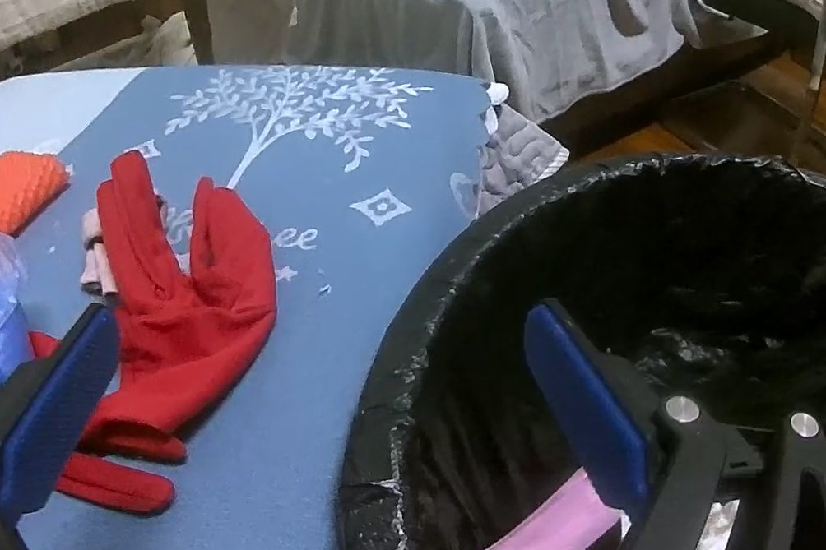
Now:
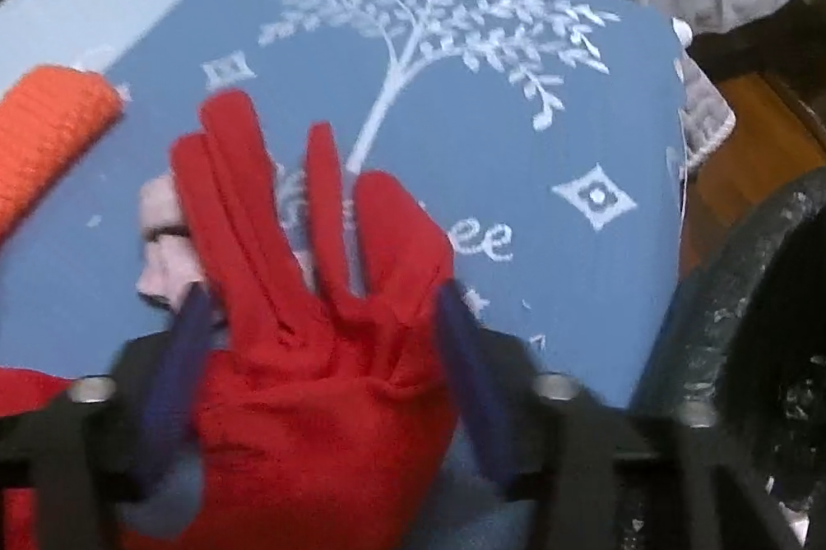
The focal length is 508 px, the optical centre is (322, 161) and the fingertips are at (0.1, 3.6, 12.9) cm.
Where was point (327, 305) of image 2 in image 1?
[191, 277]
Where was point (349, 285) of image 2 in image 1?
[206, 264]
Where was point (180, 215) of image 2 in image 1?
[101, 230]
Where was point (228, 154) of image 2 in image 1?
[124, 190]
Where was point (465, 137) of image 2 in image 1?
[296, 181]
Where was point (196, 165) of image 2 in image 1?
[107, 199]
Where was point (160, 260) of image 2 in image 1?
[94, 259]
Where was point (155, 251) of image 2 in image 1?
[91, 255]
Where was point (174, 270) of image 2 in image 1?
[101, 264]
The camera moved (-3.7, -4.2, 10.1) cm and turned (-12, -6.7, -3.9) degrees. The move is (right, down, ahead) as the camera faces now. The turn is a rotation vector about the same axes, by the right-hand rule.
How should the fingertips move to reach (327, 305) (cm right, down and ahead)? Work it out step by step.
In image 1: (191, 277)
Lens distortion: small
With the camera's turn undone = (191, 277) rotated by (12, 6.7, 3.9) degrees = (252, 161)
Parallax in y = 161 - 305 = -144 px
Pixels from centre = 161 - 161 = 0 px
Depth = (focal length * move down - pixels from centre * move ahead) / parallax = (508 * (-4.2) - 0 * 10.1) / (-144) = (-2133.6 - 0) / (-144) = -2133.6 / (-144) = 14.8 cm
Right of the camera = (x - centre x) * depth / focal length = (327 - 322) * 14.8 / 508 = 0.1 cm
Down from the camera = (y - centre y) * depth / focal length = (305 - 161) * 14.8 / 508 = 4.2 cm
Offset = (right, down, depth) - fingertips = (0.1, 4.2, 14.8) - (0.1, 3.6, 12.9) = (0.0, 0.6, 1.9) cm
Between the fingers? no
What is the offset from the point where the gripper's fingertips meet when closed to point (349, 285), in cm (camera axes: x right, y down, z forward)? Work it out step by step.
In image 1: (206, 264)
Lens distortion: small
With the camera's turn undone = (206, 264) rotated by (12, 6.7, 3.9) degrees = (266, 149)
Parallax in y = 149 - 285 = -136 px
Pixels from centre = 149 - 161 = -12 px
Depth = (focal length * move down - pixels from centre * move ahead) / parallax = (508 * (-4.2) - (-12) * 10.1) / (-136) = (-2133.6 - (-121.2)) / (-136) = -2012.4 / (-136) = 14.8 cm
Right of the camera = (x - centre x) * depth / focal length = (349 - 322) * 14.8 / 508 = 0.8 cm
Down from the camera = (y - centre y) * depth / focal length = (285 - 161) * 14.8 / 508 = 3.6 cm
Offset = (right, down, depth) - fingertips = (0.8, 3.6, 14.8) - (0.1, 3.6, 12.9) = (0.7, 0.0, 1.9) cm
Between the fingers? no
